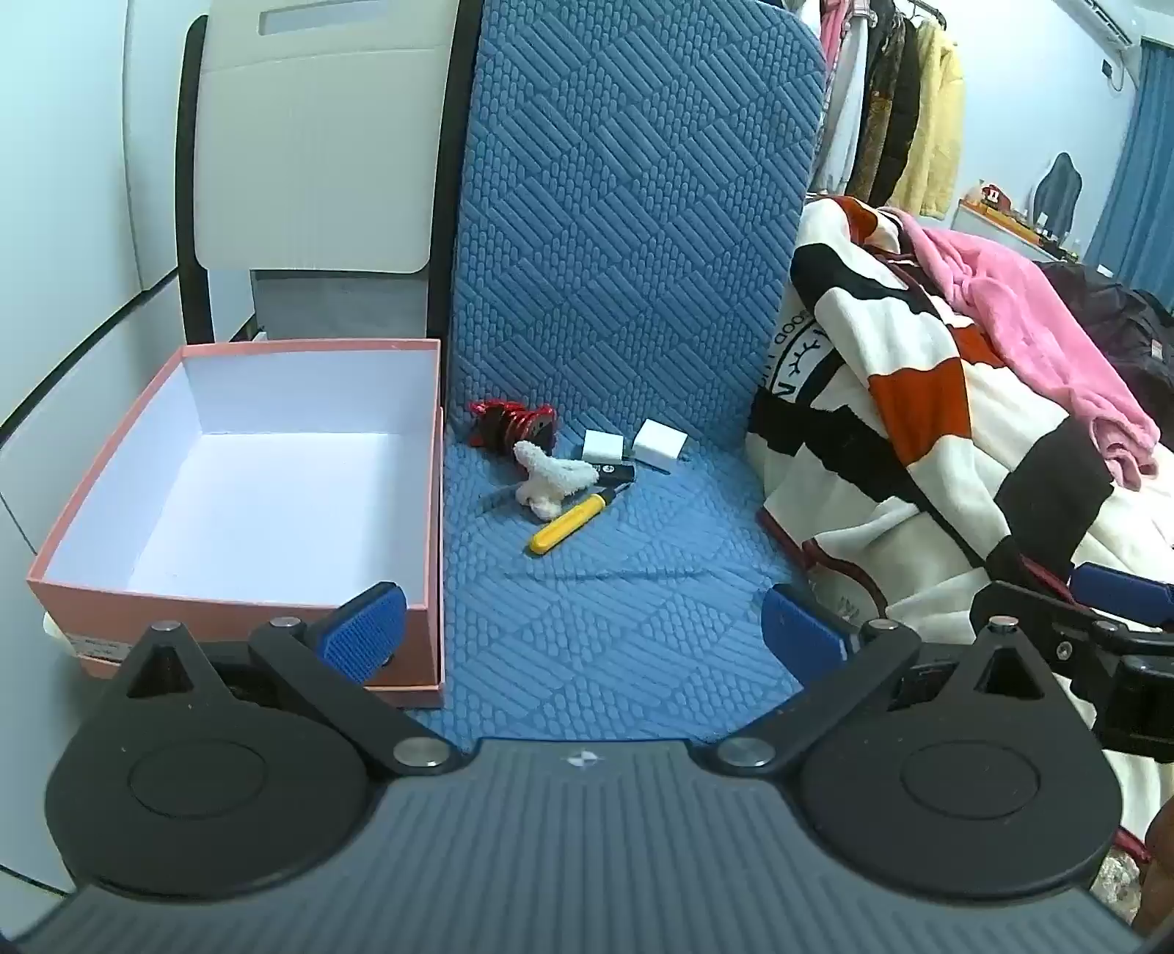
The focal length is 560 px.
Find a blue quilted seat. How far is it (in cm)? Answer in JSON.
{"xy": [637, 153], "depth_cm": 48.2}
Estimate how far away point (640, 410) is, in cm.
64.1
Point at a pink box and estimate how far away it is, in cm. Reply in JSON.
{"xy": [271, 478], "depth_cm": 51.3}
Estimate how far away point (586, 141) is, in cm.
47.0
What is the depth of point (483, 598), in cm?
44.6
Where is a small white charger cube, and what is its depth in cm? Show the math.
Pixel: (658, 445)
Endpoints: (637, 436), (679, 454)
Apparent size = √((679 - 637)² + (454 - 436)²) = 46 px
Real size ≈ 5.1 cm
Depth = focal length × real size / apparent size = 560 × 5.1 / 46 = 62.1 cm
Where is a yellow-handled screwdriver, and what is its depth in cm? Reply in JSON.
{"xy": [556, 531], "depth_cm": 50.1}
